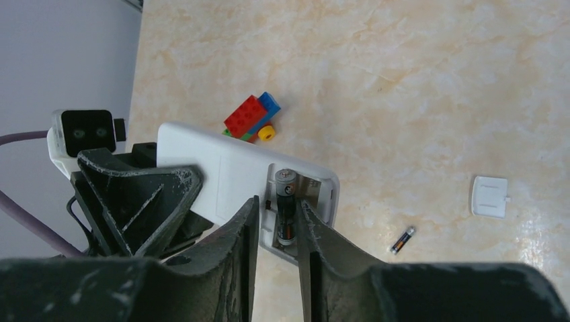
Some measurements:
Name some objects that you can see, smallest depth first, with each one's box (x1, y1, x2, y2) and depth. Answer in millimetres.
small black battery: [391, 226, 415, 255]; 389 mm
red toy brick: [224, 95, 268, 138]; 438 mm
blue toy brick: [247, 92, 280, 135]; 449 mm

